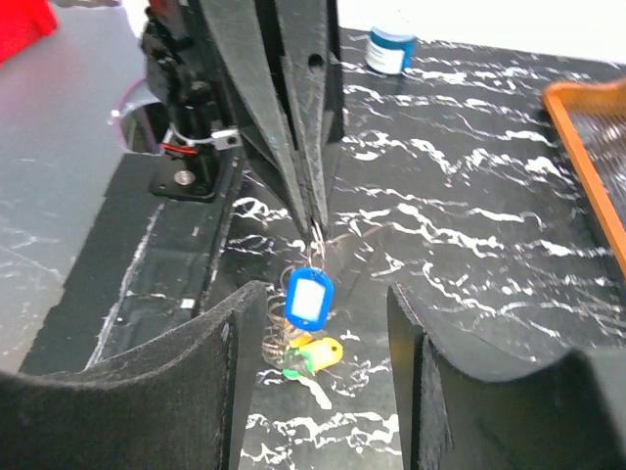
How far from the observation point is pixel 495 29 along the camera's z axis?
648 mm

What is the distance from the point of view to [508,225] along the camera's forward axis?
44.8 cm

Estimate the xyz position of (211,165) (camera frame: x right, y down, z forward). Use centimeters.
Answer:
(-11.0, -7.6, 47.8)

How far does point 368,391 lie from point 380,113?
0.353m

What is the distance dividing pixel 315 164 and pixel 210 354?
0.117 meters

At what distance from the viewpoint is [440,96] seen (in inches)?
22.53

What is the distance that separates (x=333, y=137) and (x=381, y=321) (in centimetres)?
19.7

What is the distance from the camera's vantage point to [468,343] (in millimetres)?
85

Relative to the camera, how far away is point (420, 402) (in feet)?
0.333

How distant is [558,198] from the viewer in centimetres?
47.3

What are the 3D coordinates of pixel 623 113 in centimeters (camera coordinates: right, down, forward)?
(43.3, -17.0, 55.5)

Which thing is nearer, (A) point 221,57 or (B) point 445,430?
(B) point 445,430

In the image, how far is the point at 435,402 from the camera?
84mm

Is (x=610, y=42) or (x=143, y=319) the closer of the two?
(x=143, y=319)

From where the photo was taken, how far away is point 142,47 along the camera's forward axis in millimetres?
398

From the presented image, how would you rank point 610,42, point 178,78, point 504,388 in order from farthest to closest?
point 610,42, point 178,78, point 504,388

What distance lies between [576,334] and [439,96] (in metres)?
0.352
